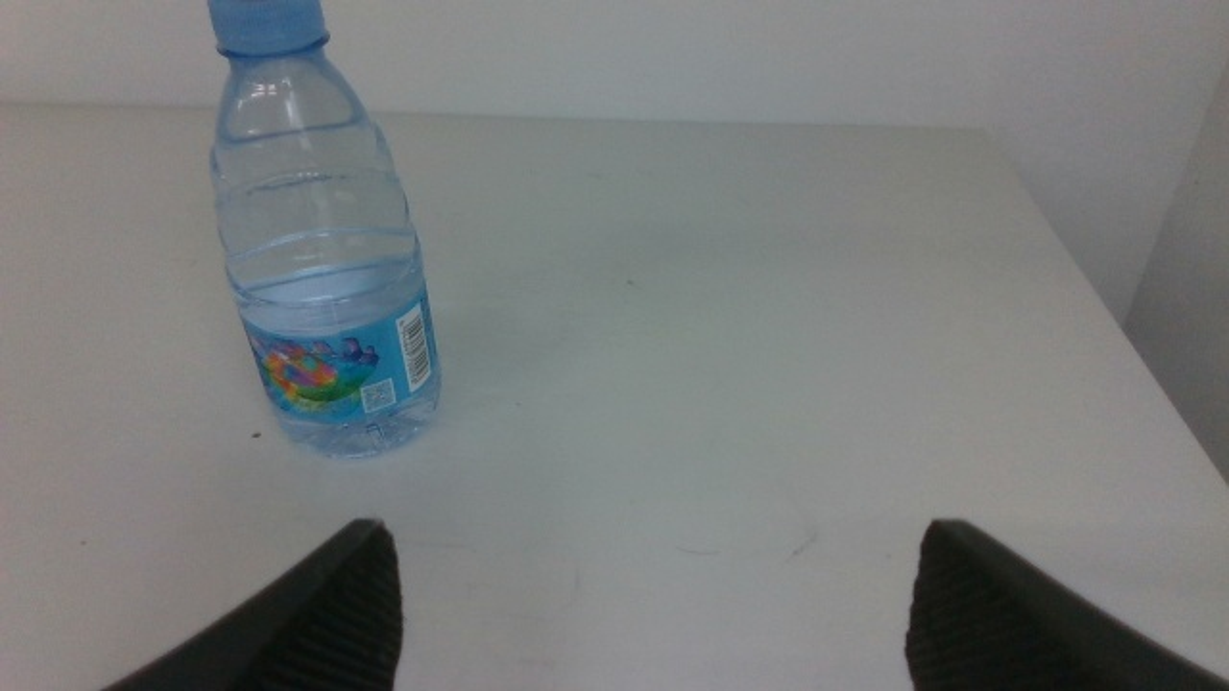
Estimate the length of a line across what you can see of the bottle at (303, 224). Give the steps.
True size ≈ 6.1 cm
Edges: (222, 241), (407, 203)
Apparent size = √((407 - 222)² + (241 - 203)²) = 189 px
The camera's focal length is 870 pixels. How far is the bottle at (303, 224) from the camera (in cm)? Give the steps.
Distance = focal length · true size / apparent size = 870 · 6.1 / 189 = 28.1 cm
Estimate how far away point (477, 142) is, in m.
0.586
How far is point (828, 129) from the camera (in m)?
0.610
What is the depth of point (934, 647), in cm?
11.1
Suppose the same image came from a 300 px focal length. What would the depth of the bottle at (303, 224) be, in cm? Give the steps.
Distance = focal length · true size / apparent size = 300 · 6.1 / 189 = 9.7 cm
